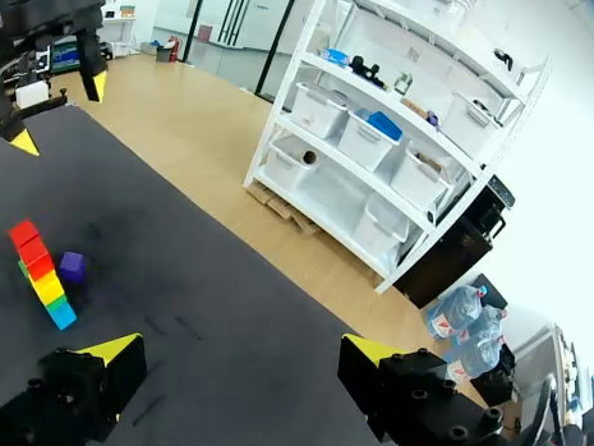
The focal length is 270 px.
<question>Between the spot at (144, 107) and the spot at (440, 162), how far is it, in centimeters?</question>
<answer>around 231.2 cm</answer>
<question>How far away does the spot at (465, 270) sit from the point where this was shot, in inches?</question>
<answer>around 54.1 in</answer>
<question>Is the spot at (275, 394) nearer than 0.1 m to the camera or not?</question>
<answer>no</answer>
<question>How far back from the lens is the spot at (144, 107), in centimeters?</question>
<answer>around 193.8 cm</answer>
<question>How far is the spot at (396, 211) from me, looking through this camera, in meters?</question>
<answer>around 1.554 m</answer>
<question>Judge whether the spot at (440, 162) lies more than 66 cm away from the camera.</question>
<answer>yes</answer>
